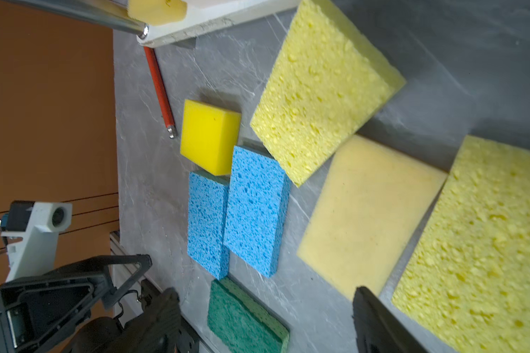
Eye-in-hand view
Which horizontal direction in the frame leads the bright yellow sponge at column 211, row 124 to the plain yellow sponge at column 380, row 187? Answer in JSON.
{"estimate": "right"}
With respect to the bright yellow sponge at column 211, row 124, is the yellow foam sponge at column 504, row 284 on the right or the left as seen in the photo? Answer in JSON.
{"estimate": "right"}
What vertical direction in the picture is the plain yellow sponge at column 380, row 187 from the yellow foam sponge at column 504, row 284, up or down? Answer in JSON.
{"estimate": "up"}
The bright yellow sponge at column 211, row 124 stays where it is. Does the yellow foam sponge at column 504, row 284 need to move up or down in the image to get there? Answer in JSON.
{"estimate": "up"}
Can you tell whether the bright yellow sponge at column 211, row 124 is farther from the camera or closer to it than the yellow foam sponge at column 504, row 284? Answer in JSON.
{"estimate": "farther"}
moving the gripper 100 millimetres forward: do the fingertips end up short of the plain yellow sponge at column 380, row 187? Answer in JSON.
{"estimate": false}
